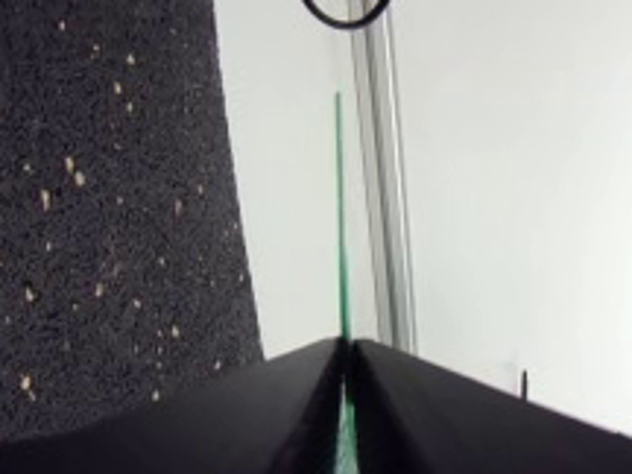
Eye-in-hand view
nearest to cam (the surface at (247, 19)|the surface at (604, 165)): surface at (247, 19)
estimated 3D distance, the surface at (399, 74) to the surface at (595, 136) (cm): 23.4
the surface at (595, 136) or the surface at (171, 130) farther away: surface at (595, 136)
the surface at (273, 130) depth from viewpoint (cm): 48.8
